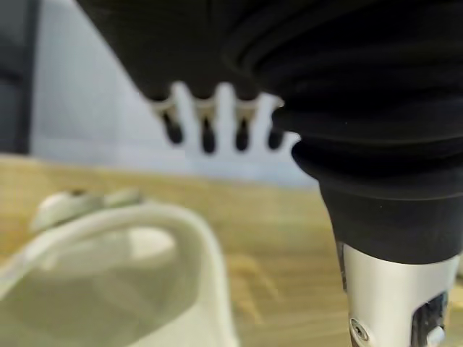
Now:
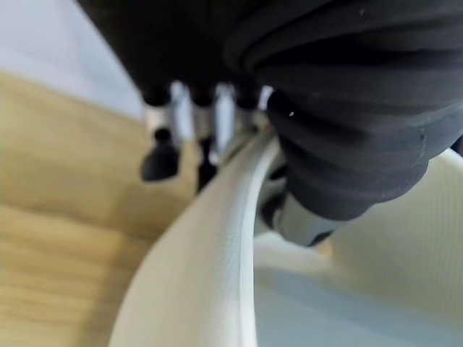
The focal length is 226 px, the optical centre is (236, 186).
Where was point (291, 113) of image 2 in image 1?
on the gripper
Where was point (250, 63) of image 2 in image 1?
on the gripper
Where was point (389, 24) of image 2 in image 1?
on the gripper
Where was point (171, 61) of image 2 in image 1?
on the gripper
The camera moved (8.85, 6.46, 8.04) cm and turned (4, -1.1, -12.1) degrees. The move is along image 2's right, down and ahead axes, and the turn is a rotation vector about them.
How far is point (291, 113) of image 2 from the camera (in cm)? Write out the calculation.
In image 1: it moves with the camera, so can't triangulate
Estimated depth ≈ 7.3 cm
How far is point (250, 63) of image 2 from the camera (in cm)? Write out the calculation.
In image 1: it moves with the camera, so can't triangulate
Estimated depth ≈ 7.0 cm
